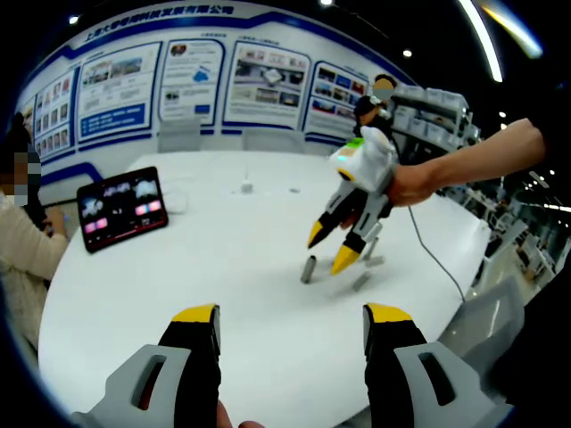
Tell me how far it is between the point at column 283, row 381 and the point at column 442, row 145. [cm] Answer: Approximately 257.2 cm.
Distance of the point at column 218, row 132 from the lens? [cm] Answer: Approximately 188.2 cm.
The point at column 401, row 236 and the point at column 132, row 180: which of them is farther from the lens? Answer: The point at column 401, row 236.
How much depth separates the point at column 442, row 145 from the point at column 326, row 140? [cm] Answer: Approximately 89.9 cm.
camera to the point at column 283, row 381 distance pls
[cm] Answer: Approximately 16.5 cm.
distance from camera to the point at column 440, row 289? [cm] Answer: Approximately 32.4 cm.
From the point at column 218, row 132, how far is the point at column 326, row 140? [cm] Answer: Approximately 147.3 cm.
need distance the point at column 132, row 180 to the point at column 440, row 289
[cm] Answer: Approximately 76.2 cm.
